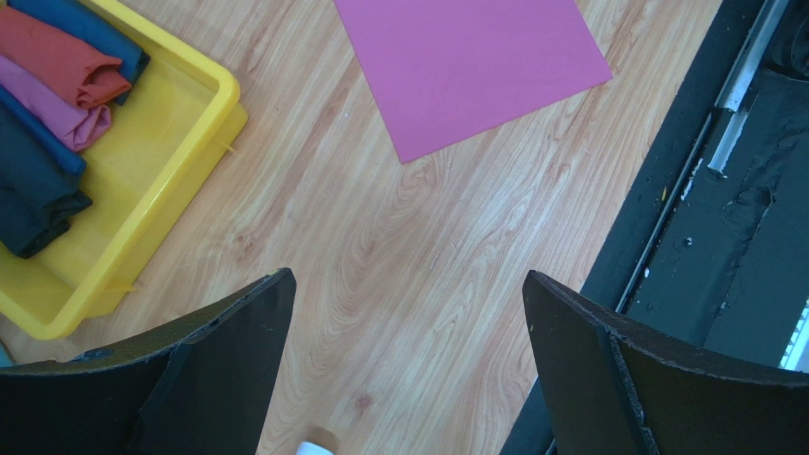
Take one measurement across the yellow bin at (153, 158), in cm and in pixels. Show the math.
Physical size ~ 24.0 cm
Edges: (74, 329), (172, 36)
Size in the image = sqrt((172 - 74)**2 + (329 - 36)**2) = 309 px
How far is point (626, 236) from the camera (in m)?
0.342
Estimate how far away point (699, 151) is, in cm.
34.6
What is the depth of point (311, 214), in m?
0.363
